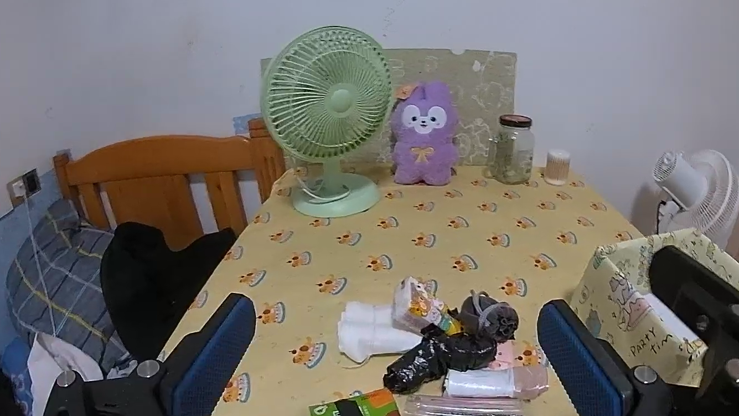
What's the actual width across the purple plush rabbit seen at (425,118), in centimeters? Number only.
12.6
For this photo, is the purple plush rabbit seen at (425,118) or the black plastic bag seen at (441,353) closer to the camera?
black plastic bag
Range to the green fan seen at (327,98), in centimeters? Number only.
47.3
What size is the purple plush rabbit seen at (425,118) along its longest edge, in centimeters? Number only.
21.6
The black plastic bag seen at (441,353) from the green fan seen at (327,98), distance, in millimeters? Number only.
370
